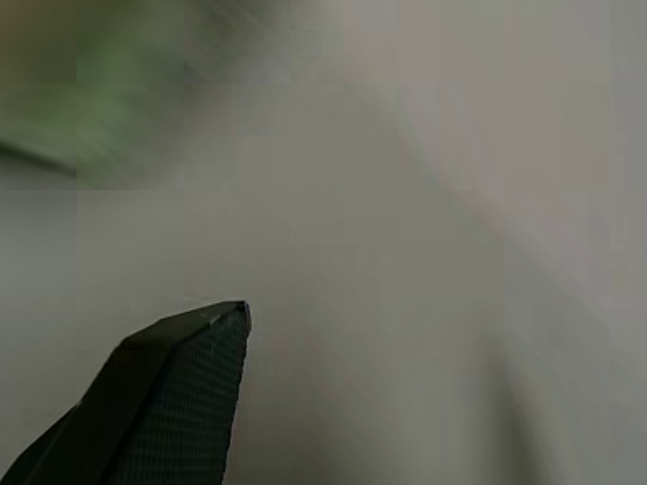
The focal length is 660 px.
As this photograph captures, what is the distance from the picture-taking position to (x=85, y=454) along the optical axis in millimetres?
63

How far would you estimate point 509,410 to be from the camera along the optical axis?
0.160 m

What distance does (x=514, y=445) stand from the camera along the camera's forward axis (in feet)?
0.502

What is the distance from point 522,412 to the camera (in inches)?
6.31

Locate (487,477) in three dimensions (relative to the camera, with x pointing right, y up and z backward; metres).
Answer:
(0.037, -0.054, -0.144)

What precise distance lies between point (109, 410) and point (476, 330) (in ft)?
0.395

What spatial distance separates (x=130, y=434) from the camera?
2.55 inches

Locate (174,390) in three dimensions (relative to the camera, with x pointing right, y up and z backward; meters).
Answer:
(-0.016, -0.016, -0.073)

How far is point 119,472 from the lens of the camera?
0.205ft

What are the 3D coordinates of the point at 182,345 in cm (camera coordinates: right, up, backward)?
(-1.6, -1.2, -7.8)

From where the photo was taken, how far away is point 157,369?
72 millimetres

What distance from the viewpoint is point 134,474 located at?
0.214 ft

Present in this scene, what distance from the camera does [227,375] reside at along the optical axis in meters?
0.095
